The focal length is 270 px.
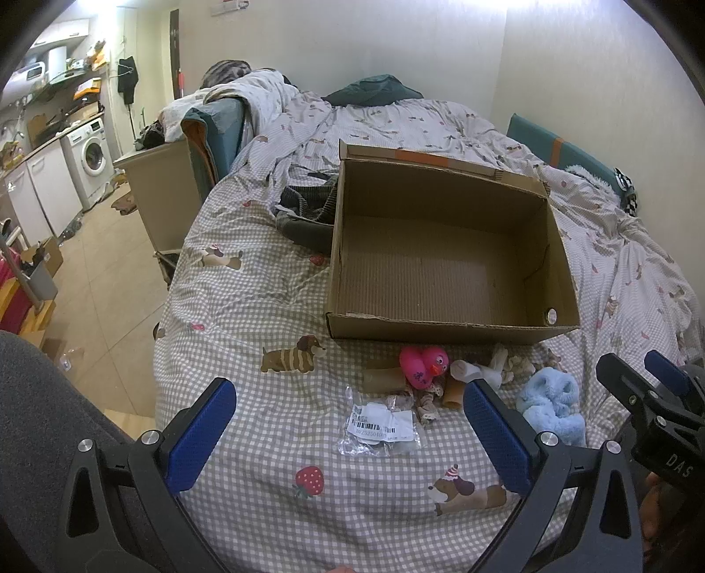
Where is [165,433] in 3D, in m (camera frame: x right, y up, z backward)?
(-0.059, -0.043, -0.064)

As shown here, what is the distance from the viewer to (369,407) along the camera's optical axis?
0.216m

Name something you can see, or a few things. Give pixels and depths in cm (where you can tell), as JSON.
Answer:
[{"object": "tiled floor", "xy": [102, 282]}, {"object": "barcode label", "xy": [381, 430], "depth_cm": 20.2}, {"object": "empty cardboard box", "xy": [445, 329], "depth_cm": 23.2}, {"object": "washing machine", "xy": [93, 154]}, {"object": "pink rubber duck", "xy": [423, 366], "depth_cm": 23.9}, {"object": "small cabinet", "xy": [163, 190], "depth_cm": 67.6}]

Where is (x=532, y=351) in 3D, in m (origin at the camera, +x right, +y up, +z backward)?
(0.246, -0.070, -0.301)

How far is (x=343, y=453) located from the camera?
18.9 cm

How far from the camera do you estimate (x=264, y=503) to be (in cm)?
16.5

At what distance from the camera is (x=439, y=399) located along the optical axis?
0.253 metres

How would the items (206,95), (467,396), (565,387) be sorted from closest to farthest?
(467,396)
(565,387)
(206,95)

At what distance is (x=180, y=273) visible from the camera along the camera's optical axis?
1.413 ft

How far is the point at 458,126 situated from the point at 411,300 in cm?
132.1

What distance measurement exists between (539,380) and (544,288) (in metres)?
0.145

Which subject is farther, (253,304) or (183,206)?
(183,206)

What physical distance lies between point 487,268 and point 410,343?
0.169 m

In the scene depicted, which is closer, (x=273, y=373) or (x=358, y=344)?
(x=273, y=373)

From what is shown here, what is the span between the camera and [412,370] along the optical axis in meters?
0.239

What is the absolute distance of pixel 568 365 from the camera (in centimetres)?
26.6

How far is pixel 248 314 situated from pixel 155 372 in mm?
151

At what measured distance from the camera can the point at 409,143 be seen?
909 millimetres
